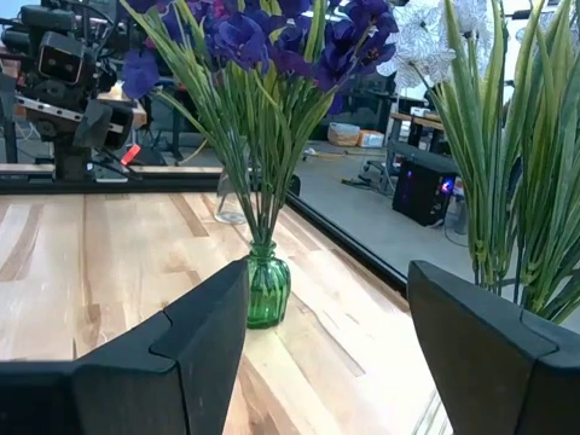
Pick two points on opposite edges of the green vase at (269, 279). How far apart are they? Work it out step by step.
Physical size ≈ 8.2 cm
Edges: (269, 243), (269, 326)
Size in the image = 326 - 243 = 83 px
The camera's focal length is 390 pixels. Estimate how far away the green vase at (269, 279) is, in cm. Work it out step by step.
Distance from the camera = focal length × physical size / size in the image = 390 × 8.2 / 83 = 38.5 cm
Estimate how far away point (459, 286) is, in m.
0.087
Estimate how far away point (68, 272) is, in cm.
43.5
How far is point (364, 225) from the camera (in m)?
3.098
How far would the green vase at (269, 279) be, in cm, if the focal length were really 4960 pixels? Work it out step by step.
Distance from the camera = focal length × physical size / size in the image = 4960 × 8.2 / 83 = 490.0 cm
